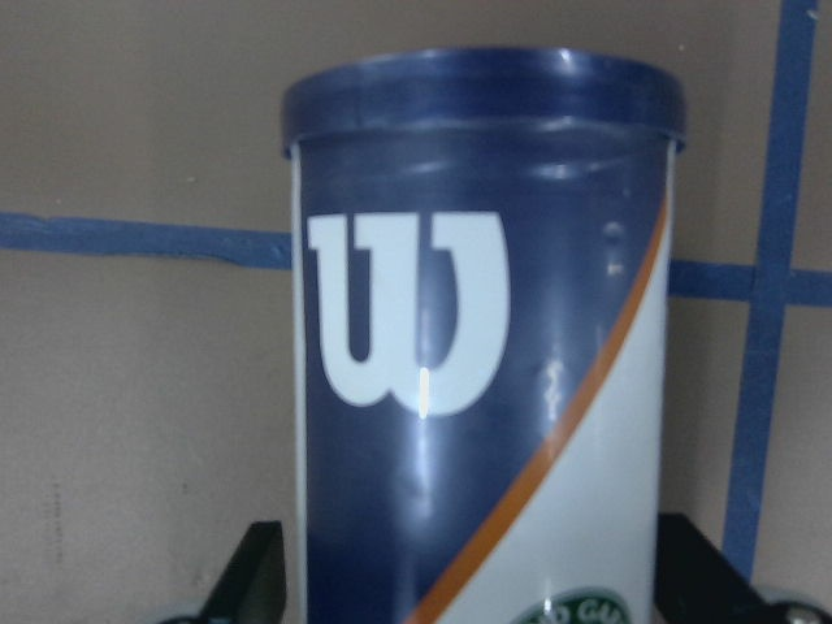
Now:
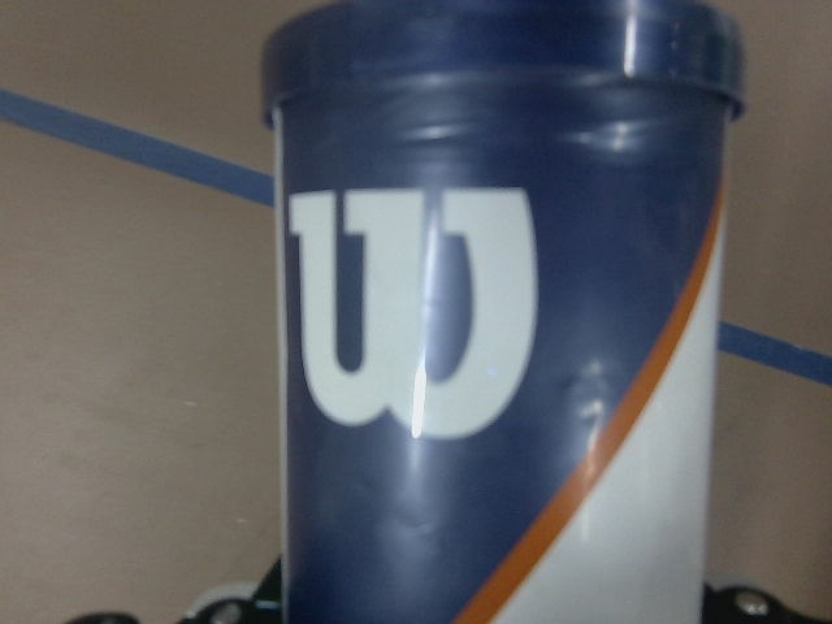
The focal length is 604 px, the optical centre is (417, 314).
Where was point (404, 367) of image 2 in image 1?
moved
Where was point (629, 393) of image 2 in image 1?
moved
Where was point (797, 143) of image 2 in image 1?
out of view
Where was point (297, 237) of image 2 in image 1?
moved
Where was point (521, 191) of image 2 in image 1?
moved
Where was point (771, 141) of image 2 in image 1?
out of view
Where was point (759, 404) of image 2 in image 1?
hidden
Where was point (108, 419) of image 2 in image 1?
out of view
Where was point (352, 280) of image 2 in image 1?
moved
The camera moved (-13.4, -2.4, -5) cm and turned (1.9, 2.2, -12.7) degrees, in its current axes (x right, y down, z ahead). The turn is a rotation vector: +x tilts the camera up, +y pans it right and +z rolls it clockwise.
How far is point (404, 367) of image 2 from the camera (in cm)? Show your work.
Same point in image 1: it moved, so can't triangulate
Estimated depth ≈ 7.6 cm
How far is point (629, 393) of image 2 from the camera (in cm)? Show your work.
Same point in image 1: it moved, so can't triangulate
Estimated depth ≈ 7.8 cm
